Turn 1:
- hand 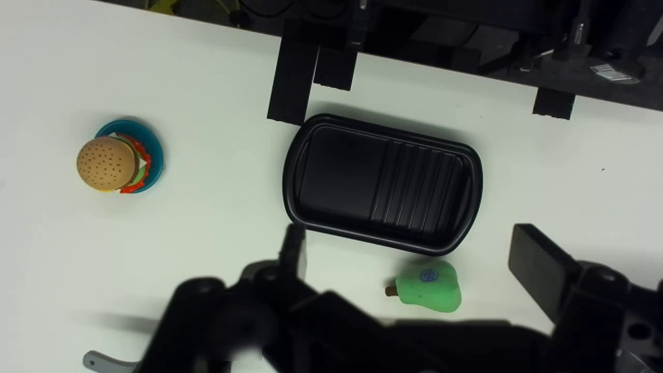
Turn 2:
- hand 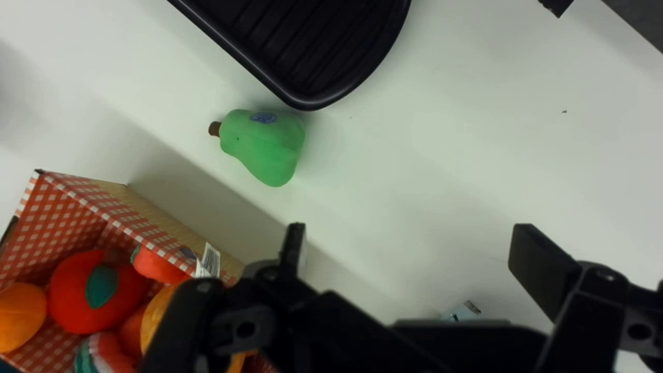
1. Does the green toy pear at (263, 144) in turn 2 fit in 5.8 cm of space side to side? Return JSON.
{"value": false}
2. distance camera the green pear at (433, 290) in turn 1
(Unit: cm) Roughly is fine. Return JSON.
{"value_cm": 49}
